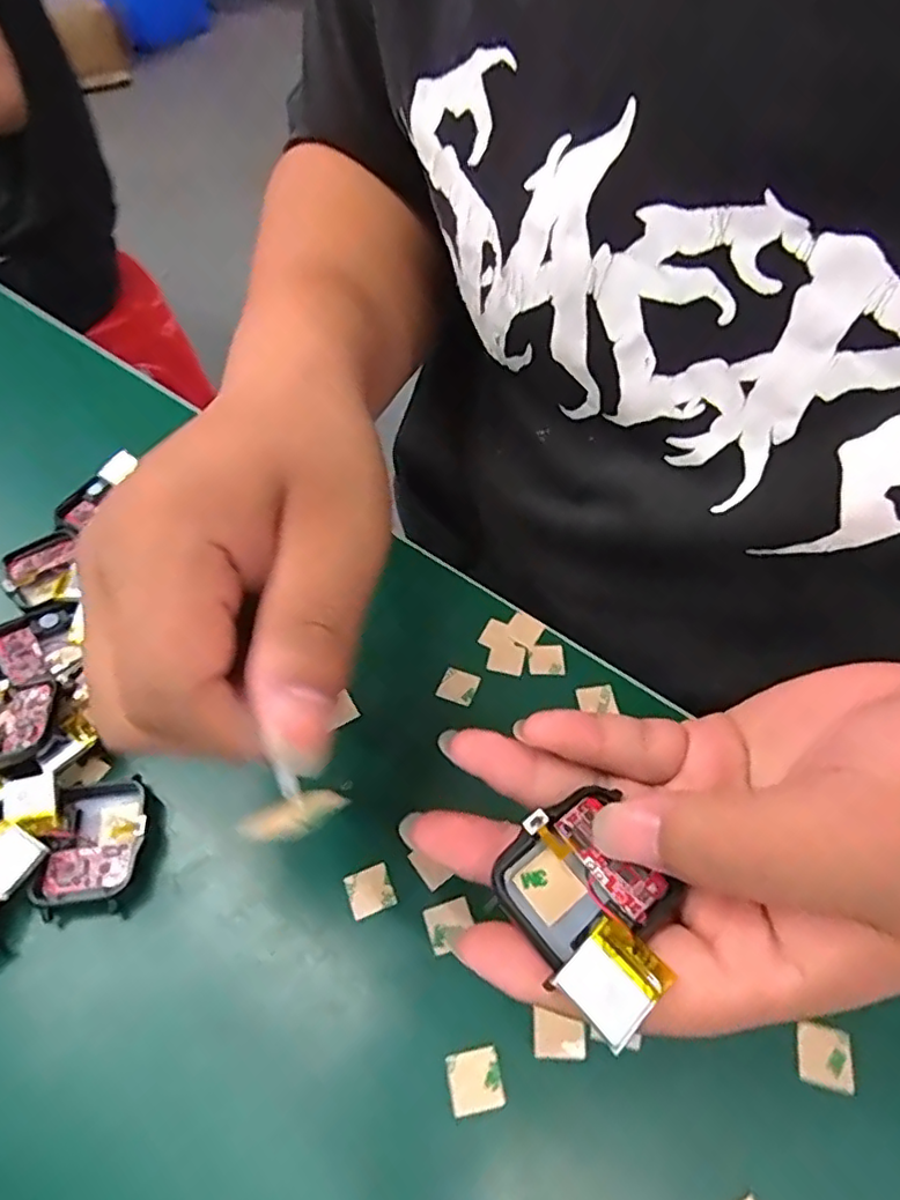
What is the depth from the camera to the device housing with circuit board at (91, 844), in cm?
24.3
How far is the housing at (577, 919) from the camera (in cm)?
16.9
